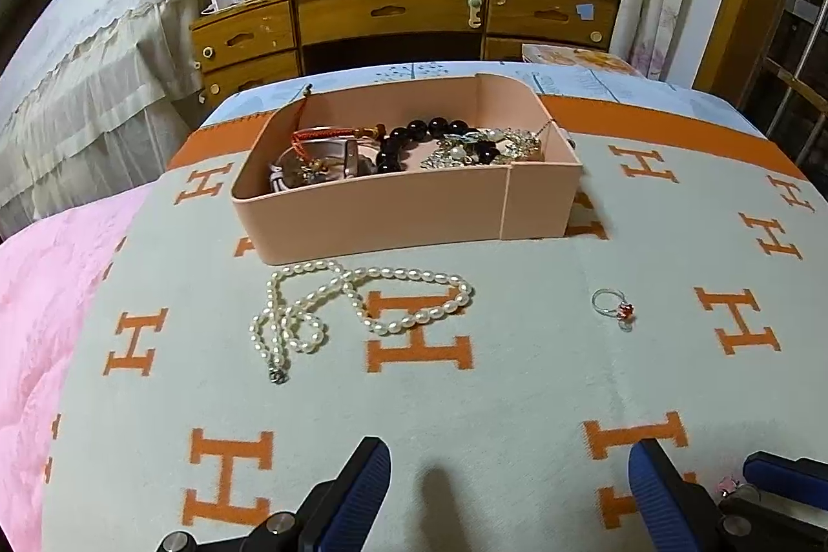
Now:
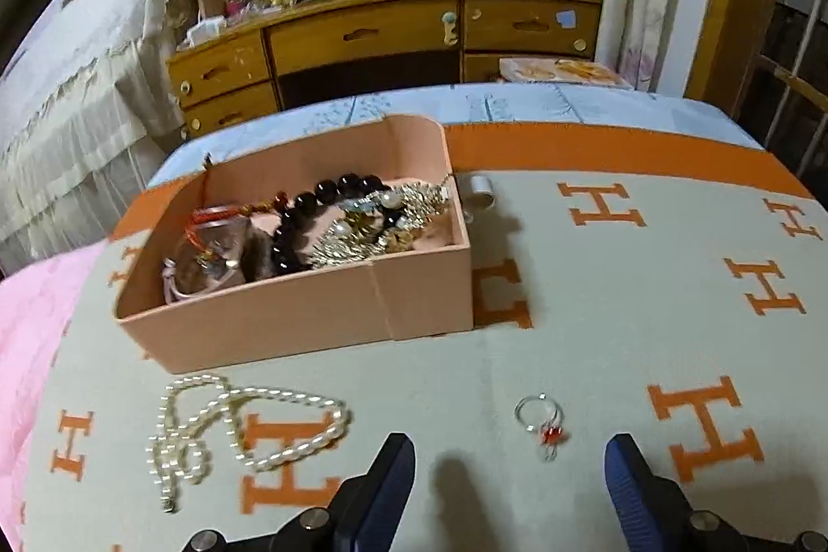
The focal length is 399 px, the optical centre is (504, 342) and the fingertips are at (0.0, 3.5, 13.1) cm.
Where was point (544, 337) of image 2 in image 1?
[617, 246]
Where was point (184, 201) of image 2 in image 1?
[281, 123]
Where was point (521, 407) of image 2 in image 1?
[595, 296]
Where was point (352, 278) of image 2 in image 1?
[491, 177]
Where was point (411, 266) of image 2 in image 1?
[536, 173]
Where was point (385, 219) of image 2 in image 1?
[487, 150]
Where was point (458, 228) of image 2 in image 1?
[566, 153]
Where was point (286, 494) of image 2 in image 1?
[417, 352]
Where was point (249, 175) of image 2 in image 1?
[344, 108]
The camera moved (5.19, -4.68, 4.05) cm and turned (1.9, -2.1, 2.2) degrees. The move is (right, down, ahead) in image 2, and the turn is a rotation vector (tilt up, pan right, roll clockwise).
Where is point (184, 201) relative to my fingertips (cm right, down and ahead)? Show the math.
Same point in image 1: (281, 123)
Lens distortion: too large to triangulate
Depth ≈ 17.5 cm
Right of the camera ≈ -19.8 cm
Down from the camera ≈ -8.8 cm
From the fingertips = (right, down, depth) - fingertips = (-19.8, -8.8, 17.5) - (0.0, 3.5, 13.1) = (-19.8, -12.3, 4.4) cm
Would the fingertips close on that exact spot? no
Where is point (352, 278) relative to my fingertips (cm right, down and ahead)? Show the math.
Same point in image 1: (491, 177)
Lens distortion: small
Corrected for the turn = (491, 177) rotated by (-1.9, 2.1, -2.2) degrees = (500, 193)
Shift in x = 500 - 352 = 148 px
Pixels from centre = 500 - 504 = -4 px
Depth = (focal length · move right - pixels from centre · move ahead) / shift = (399 · 5.19 - (-4) · 4.05) / 148 = (2070.81 - (-16.2)) / 148 = 2087.01 / 148 = 14.1 cm
Right of the camera ≈ -5.7 cm
Down from the camera ≈ -2.4 cm
From the fingertips = (right, down, depth) - fingertips = (-5.7, -2.4, 14.1) - (0.0, 3.5, 13.1) = (-5.7, -5.9, 1.0) cm
Would the fingertips close on that exact spot? no
